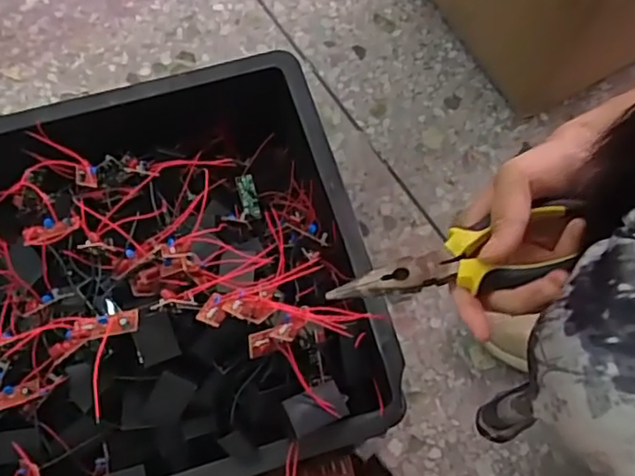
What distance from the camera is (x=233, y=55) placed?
2.605 feet

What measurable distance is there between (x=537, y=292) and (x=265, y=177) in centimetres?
40.2

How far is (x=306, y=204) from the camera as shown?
2.007ft

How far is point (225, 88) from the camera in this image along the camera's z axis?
0.587 metres

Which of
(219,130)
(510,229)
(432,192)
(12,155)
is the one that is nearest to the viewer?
(510,229)

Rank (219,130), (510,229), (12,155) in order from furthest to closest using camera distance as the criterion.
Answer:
(219,130), (12,155), (510,229)

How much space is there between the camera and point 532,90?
0.724 meters

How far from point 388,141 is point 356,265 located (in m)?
0.278

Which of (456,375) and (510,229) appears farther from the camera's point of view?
(456,375)

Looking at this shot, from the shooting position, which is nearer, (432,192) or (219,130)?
(219,130)

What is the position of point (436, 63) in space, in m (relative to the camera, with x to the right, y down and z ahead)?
(0.153, -0.225, 0.795)

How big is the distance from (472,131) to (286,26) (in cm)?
27.7

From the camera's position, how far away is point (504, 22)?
2.278ft

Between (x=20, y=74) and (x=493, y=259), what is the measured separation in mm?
668

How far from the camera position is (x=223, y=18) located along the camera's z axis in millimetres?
810

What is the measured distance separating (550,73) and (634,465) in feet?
1.743

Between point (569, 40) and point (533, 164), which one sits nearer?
point (533, 164)

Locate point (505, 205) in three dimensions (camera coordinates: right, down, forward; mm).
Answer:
(111, -19, 366)

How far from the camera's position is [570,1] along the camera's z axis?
1.942 ft

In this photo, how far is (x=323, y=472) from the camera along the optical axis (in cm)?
50.7

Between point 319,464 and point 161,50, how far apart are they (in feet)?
1.806

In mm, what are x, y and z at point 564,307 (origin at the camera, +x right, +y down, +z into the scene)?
(115, 32, 289)

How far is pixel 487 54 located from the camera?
29.86 inches
